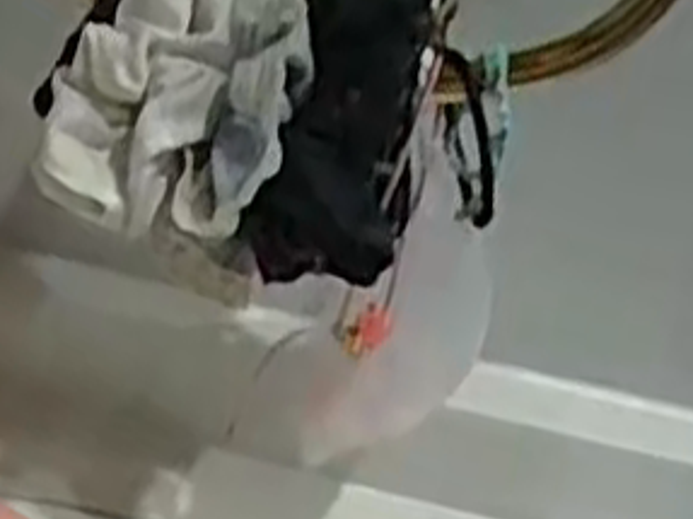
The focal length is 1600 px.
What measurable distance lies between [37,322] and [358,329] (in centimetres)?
17.1

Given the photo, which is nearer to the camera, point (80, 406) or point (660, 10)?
point (660, 10)

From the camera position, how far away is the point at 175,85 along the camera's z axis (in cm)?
44.6

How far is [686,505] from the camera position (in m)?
0.617

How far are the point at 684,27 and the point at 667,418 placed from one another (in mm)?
177

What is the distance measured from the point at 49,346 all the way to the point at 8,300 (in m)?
0.024

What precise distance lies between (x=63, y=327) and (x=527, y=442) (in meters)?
0.183

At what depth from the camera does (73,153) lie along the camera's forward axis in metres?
0.453

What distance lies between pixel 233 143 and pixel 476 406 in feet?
0.643

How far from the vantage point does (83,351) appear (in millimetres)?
621

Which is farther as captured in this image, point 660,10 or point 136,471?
point 136,471

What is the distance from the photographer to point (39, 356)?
61.8cm

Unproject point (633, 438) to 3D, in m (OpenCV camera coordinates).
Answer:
(0.105, 0.066, 0.609)

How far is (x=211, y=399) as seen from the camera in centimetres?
62.0

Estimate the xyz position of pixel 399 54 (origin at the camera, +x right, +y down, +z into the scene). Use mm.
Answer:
(15, -58, 456)

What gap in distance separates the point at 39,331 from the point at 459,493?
0.577ft

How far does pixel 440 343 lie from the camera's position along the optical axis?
1.713 feet

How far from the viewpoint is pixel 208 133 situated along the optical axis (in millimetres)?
453

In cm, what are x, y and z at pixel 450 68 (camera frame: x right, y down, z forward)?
(2.9, -5.5, 47.0)

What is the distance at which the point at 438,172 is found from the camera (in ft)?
1.603

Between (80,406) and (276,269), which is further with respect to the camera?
(80,406)
